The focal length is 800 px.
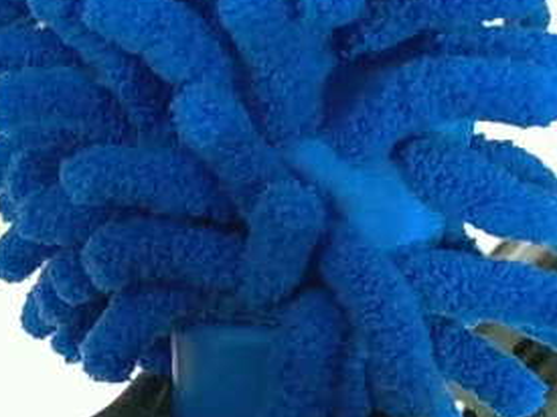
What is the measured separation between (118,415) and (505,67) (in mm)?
64

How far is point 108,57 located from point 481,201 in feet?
0.151

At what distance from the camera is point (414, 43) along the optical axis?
9.4cm

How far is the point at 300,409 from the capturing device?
0.086m

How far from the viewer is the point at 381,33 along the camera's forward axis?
0.294 ft

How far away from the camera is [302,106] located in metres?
0.090

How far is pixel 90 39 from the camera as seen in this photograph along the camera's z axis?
9.1cm

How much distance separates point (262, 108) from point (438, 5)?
22 millimetres

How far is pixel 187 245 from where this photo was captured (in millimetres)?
91

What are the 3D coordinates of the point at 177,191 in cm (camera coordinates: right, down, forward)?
(-1.1, -0.2, 9.0)

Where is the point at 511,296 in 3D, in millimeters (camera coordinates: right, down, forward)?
(28, 11, 97)

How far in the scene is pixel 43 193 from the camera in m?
0.096

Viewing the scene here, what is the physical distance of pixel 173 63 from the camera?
87 millimetres

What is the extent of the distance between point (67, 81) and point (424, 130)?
42mm

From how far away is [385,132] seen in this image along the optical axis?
0.301ft

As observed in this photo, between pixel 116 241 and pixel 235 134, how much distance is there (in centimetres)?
1.9

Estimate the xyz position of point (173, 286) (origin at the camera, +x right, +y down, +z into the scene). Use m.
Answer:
(-0.013, 0.009, 0.095)

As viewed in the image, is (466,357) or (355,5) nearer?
(355,5)

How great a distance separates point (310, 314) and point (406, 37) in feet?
0.109
